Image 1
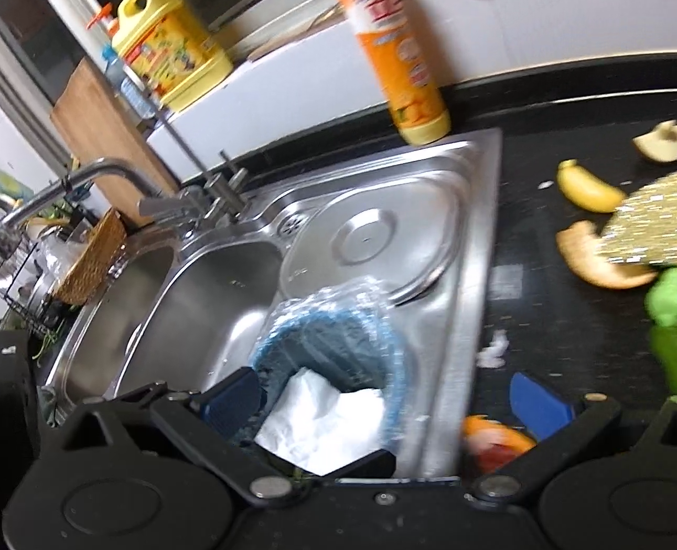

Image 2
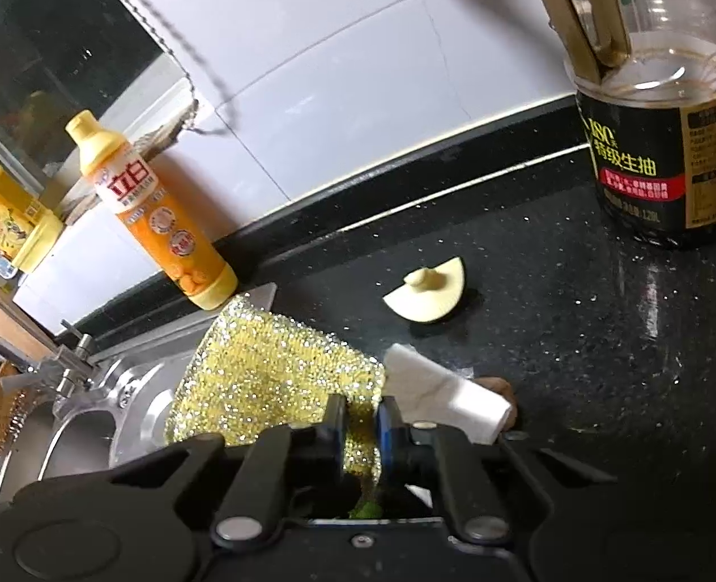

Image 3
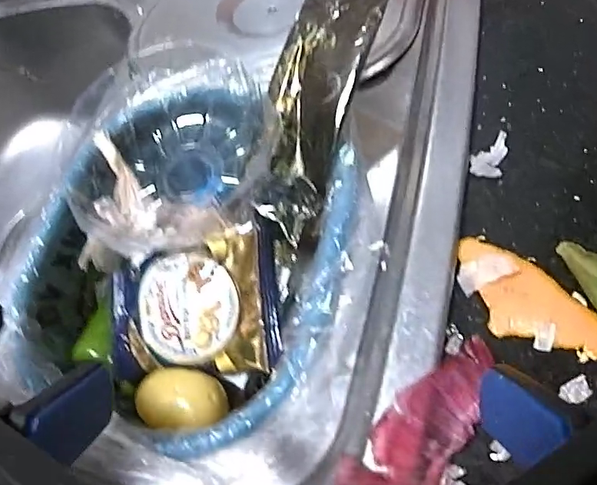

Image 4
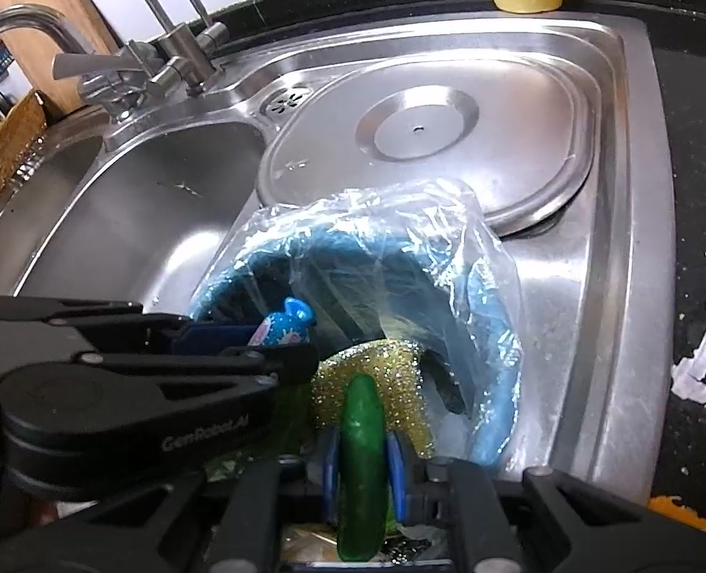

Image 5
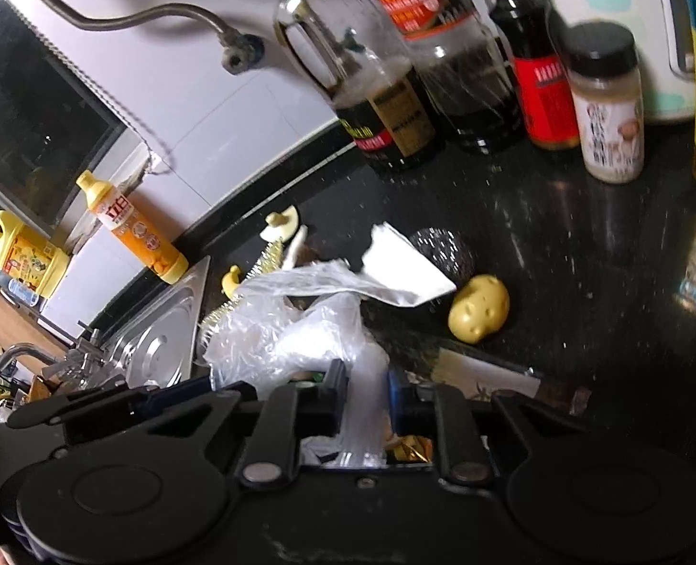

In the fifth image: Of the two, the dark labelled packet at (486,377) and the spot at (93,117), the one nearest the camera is the dark labelled packet at (486,377).
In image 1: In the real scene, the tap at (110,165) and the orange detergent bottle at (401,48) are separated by 18 inches, point to point.
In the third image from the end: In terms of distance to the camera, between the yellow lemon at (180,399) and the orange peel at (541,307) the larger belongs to the yellow lemon.
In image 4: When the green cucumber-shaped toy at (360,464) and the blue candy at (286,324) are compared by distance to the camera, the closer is the green cucumber-shaped toy.
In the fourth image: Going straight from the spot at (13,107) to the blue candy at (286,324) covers 28 inches.
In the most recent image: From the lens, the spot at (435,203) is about 12 inches away.
